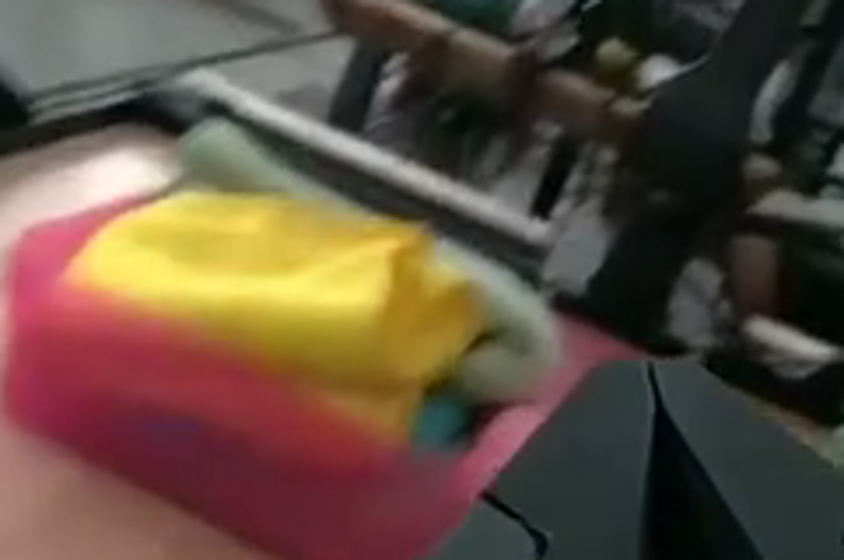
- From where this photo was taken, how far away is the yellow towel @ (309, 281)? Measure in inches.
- 16.2 in
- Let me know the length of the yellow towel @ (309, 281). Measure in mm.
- 141 mm
